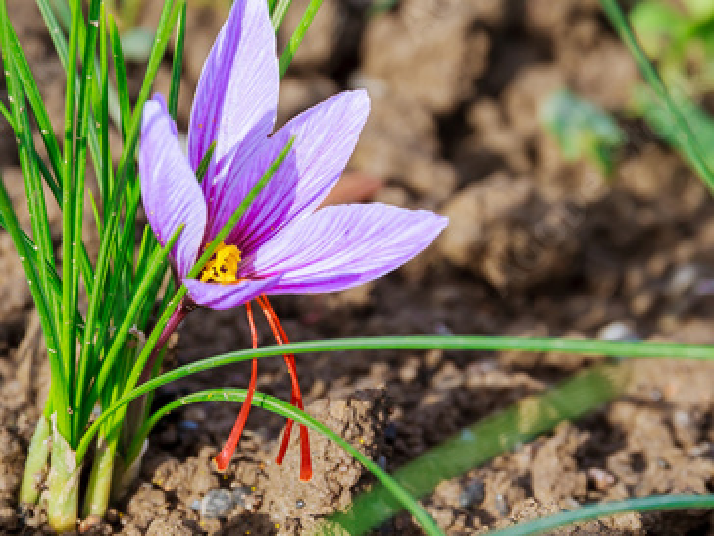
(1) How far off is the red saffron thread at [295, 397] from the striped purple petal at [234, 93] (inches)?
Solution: About 1.8 inches.
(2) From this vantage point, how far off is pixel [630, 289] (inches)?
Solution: About 13.8 inches.
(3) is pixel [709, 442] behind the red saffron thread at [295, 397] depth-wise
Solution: Yes.
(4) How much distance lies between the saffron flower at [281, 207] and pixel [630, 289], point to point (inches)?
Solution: About 6.2 inches.
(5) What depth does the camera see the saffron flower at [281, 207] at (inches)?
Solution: About 8.6 inches.
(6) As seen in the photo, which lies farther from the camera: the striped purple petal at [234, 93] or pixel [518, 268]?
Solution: Pixel [518, 268].
